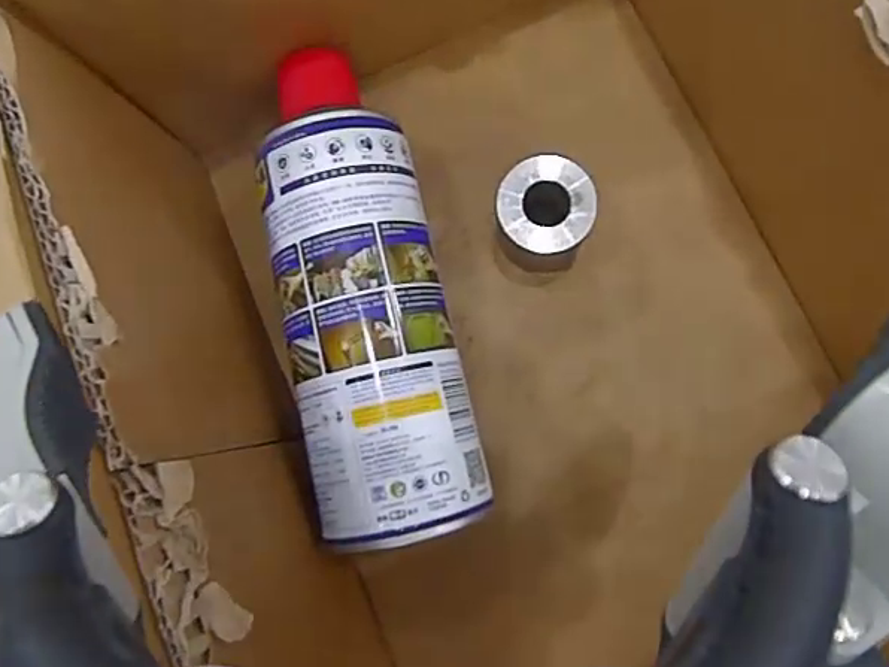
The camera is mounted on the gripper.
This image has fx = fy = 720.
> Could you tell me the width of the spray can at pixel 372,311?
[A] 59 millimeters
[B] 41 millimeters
A
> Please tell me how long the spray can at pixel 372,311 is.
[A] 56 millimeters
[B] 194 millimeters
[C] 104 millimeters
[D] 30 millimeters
B
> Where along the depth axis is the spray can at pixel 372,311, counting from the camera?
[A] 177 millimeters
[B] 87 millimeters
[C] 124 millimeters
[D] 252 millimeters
D
